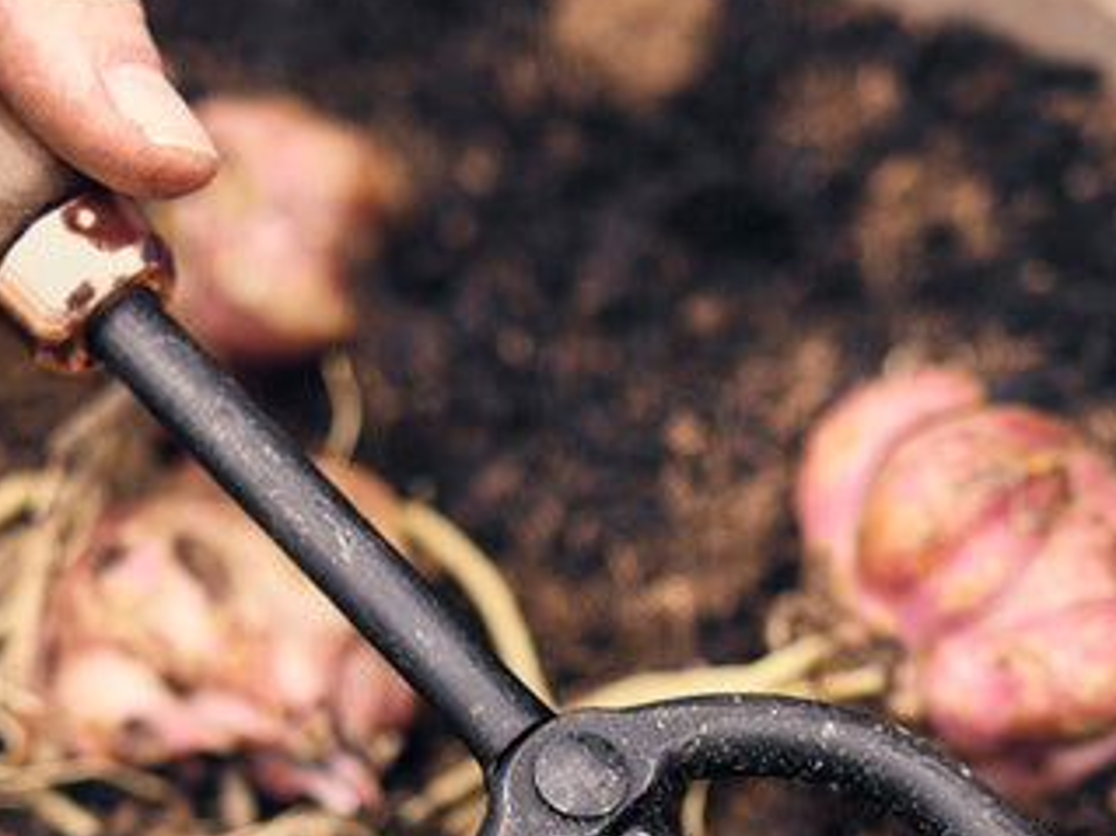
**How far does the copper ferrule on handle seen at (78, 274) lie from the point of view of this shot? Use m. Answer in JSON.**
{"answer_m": 0.354}

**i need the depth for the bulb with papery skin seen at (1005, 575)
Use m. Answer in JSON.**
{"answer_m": 0.393}

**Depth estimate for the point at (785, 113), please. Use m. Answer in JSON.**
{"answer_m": 0.468}

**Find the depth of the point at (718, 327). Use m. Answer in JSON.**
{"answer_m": 0.456}

